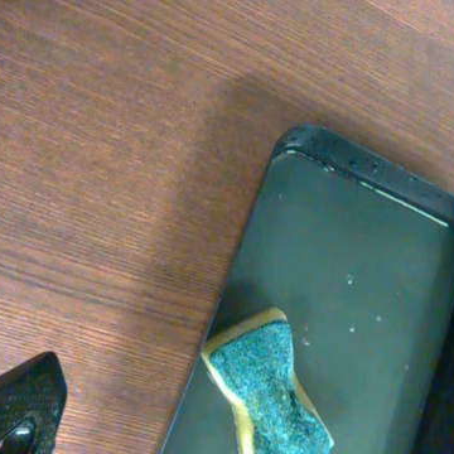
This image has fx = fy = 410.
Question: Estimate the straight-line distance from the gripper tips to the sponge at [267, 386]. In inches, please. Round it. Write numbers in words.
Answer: six inches

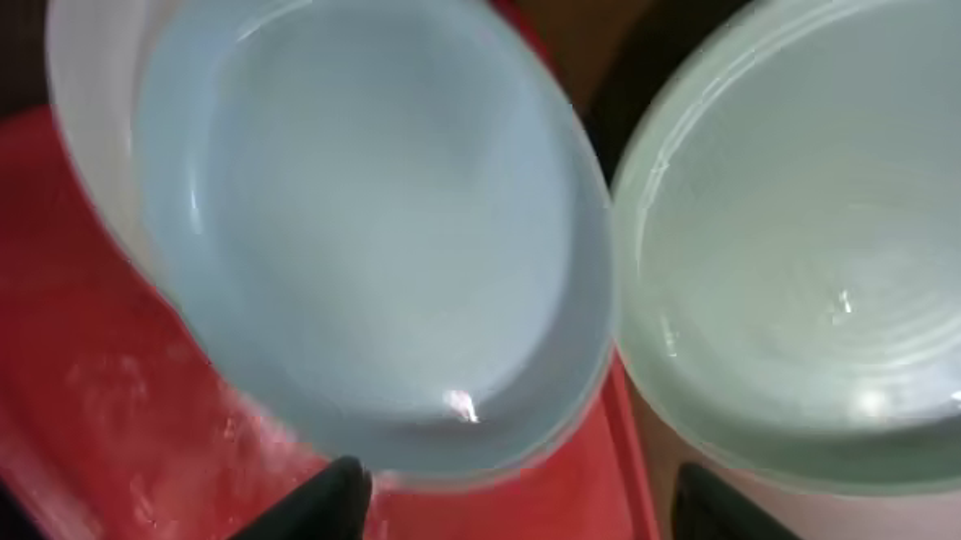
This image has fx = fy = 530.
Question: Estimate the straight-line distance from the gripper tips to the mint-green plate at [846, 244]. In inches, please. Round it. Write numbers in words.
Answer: six inches

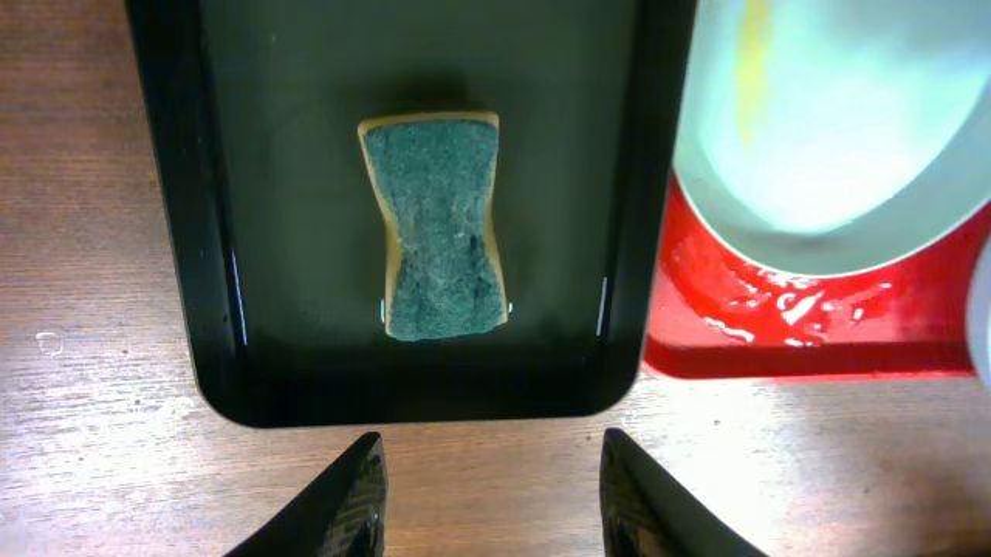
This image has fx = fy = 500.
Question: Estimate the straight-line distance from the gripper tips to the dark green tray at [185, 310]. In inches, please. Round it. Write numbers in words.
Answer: six inches

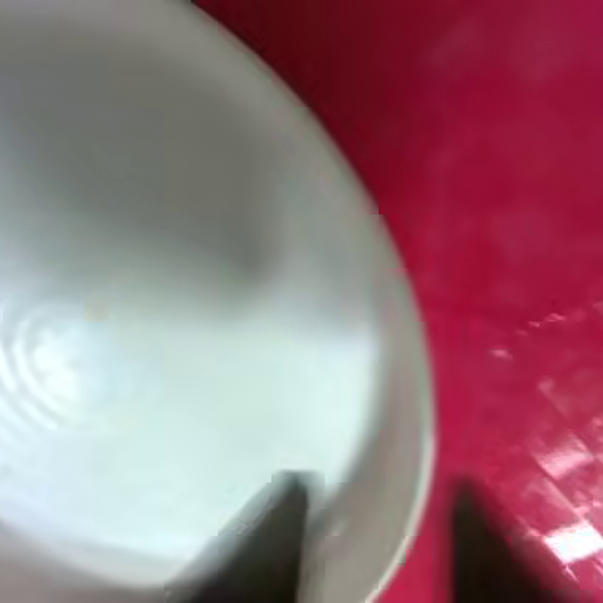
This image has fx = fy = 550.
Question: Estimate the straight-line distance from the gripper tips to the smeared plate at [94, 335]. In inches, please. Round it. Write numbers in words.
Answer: three inches

